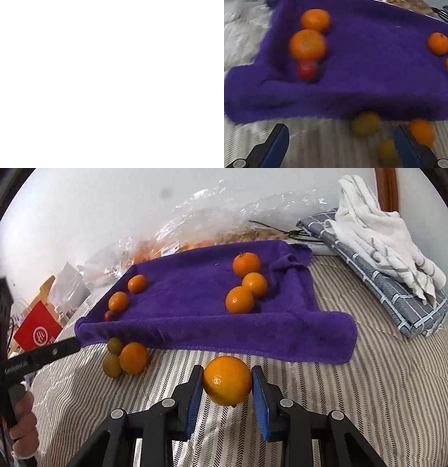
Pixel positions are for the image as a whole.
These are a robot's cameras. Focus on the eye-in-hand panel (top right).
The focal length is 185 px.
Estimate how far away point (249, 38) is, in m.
0.223
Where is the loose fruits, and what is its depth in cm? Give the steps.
Pixel: (366, 124)
Opposite edges: (351, 131), (379, 118)
Span in pixels = sqrt((379 - 351)^2 + (131 - 118)^2) = 31 px
Real span ≈ 2.9 cm
Distance = focal length * real span / span in pixels = 185 * 2.9 / 31 = 17.3 cm
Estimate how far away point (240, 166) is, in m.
0.069
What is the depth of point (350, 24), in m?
0.285
